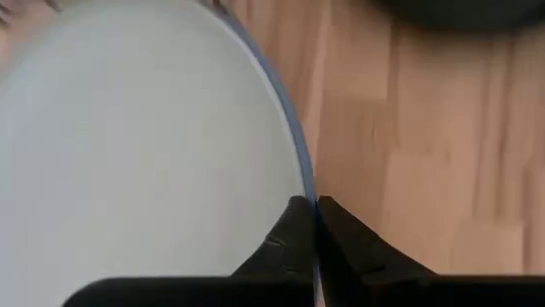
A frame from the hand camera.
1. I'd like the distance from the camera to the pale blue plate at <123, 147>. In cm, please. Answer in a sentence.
The depth is 16.9 centimetres.
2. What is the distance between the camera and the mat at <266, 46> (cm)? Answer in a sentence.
I can't find the mat in this picture.
